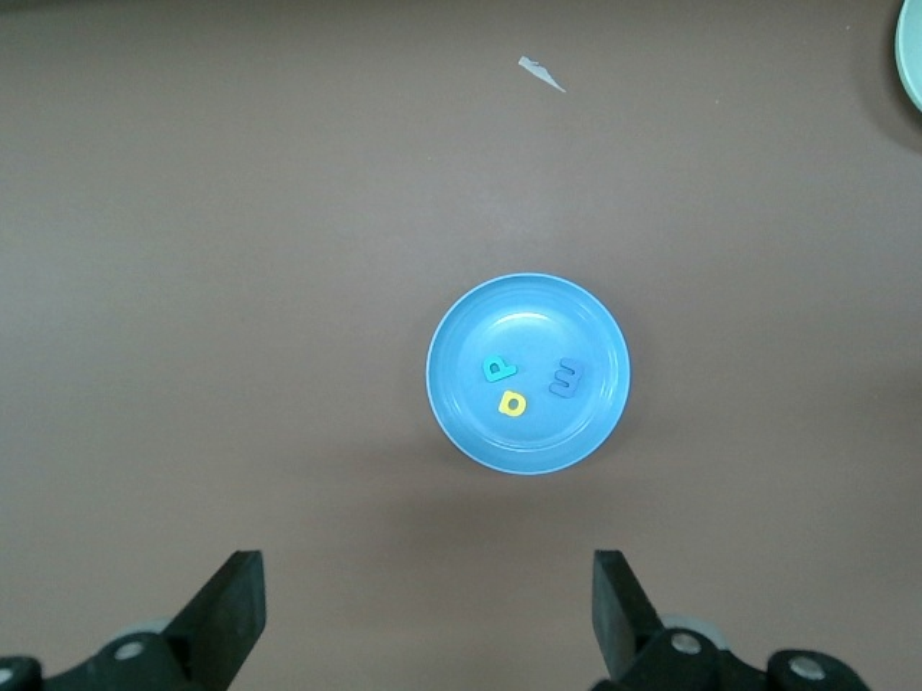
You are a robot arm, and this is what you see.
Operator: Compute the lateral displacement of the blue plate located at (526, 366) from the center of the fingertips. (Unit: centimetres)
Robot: 7.1cm right.
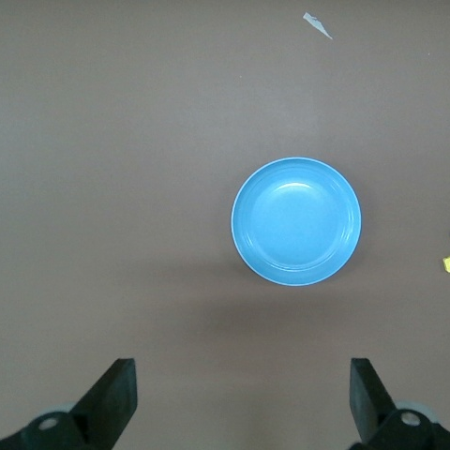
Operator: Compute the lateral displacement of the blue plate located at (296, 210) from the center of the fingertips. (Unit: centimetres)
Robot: 5.5cm right.
